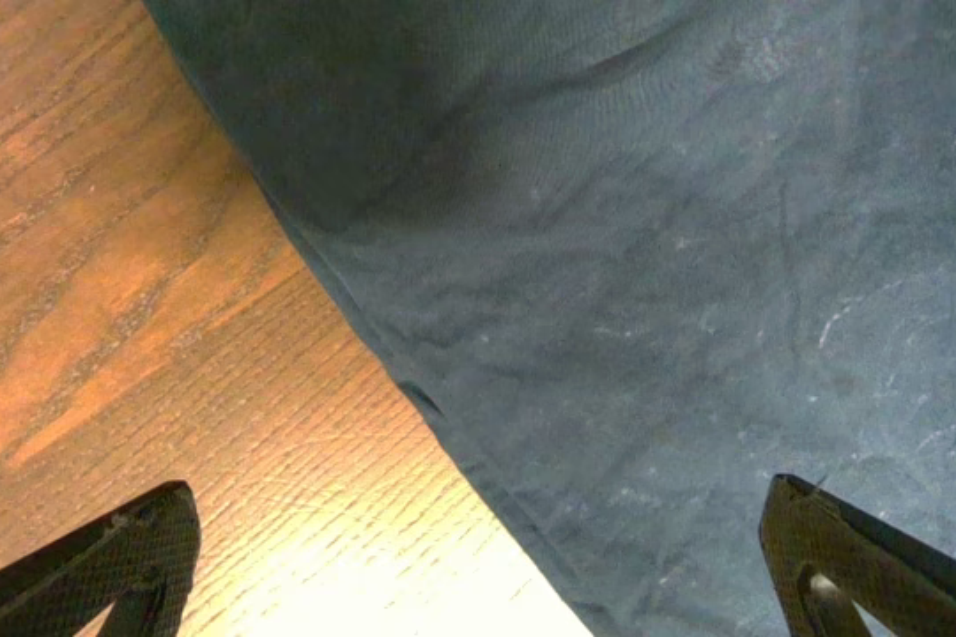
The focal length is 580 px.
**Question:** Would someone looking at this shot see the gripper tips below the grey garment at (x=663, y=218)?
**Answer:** Yes.

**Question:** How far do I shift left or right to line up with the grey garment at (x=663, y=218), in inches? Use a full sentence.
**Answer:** To be in line with the grey garment at (x=663, y=218), the fingertips should slide 2.7 inches to the right.

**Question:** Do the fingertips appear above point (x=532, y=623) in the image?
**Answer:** Yes.

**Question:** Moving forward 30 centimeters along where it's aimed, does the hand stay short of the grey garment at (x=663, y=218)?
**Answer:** no

